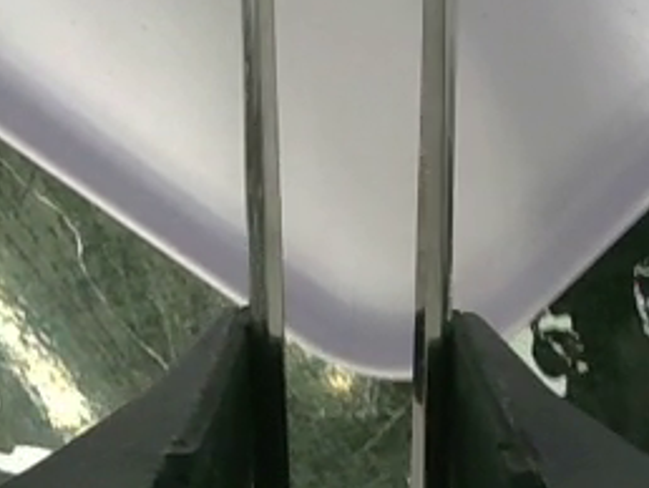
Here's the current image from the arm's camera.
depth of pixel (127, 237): 0.240 m
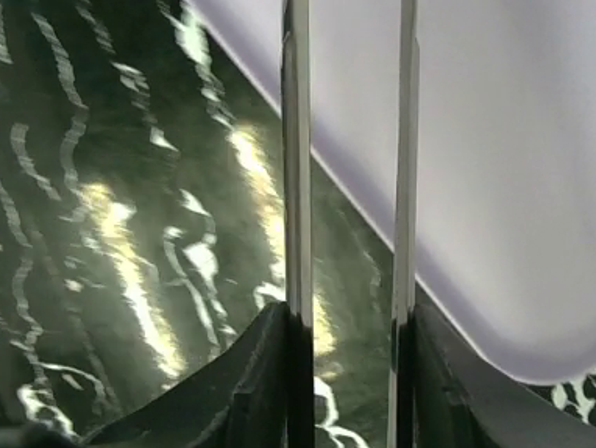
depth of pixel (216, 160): 0.298 m
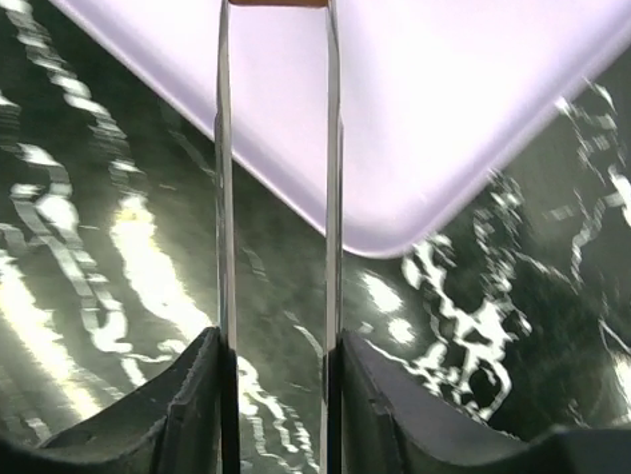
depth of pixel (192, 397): 0.094 m
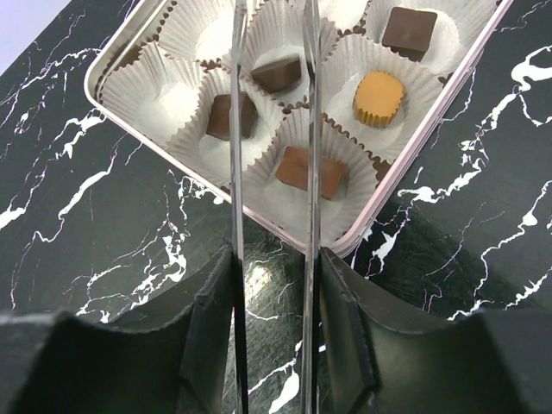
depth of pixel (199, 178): 0.173 m
